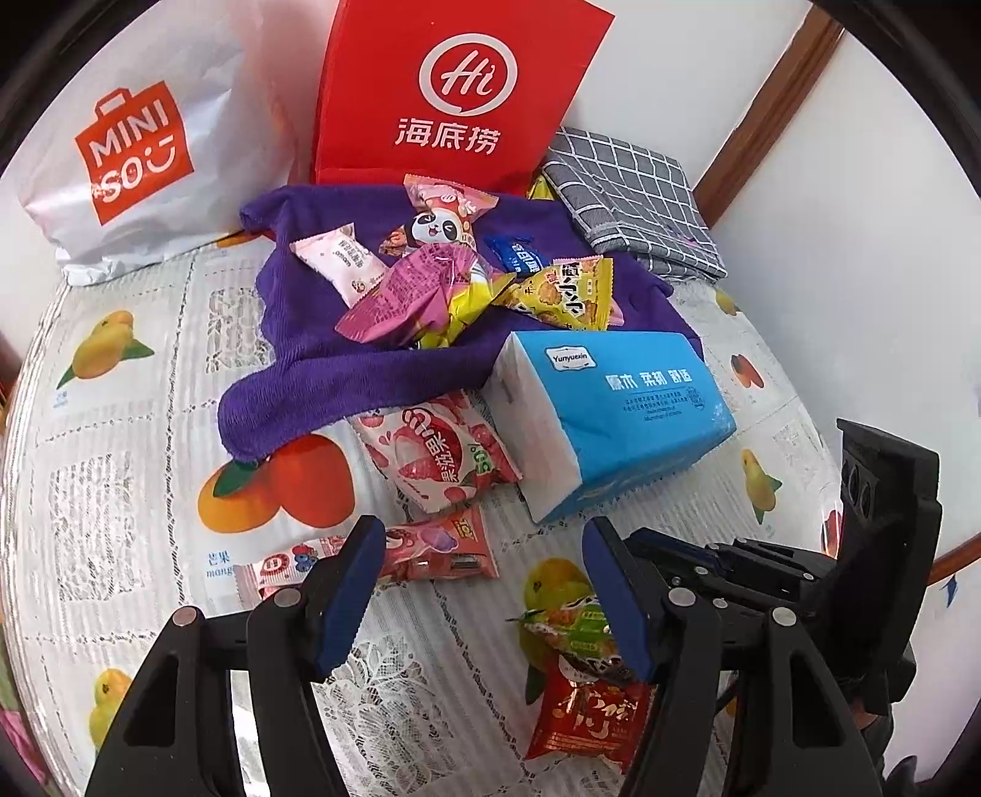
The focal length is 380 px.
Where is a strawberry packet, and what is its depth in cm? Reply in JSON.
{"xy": [435, 453], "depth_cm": 19.1}
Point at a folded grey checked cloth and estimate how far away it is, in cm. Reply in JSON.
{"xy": [637, 202], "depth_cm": 41.7}
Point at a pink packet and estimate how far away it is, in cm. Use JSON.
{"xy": [441, 552], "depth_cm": 15.4}
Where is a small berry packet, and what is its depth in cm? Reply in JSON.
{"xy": [282, 567], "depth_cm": 12.4}
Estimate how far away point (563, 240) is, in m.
0.364
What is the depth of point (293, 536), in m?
0.159
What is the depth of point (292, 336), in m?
0.174
